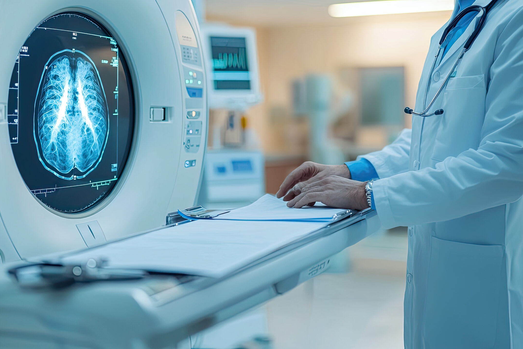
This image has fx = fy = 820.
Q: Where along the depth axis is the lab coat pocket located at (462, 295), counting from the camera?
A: 155 centimetres
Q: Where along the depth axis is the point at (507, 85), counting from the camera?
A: 144 centimetres
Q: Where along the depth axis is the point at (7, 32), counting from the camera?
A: 135 centimetres
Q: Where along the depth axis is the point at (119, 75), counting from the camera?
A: 168 centimetres
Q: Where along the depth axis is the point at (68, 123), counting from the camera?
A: 157 centimetres
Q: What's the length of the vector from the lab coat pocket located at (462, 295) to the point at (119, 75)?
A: 81 centimetres
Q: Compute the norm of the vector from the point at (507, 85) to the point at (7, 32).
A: 87 centimetres
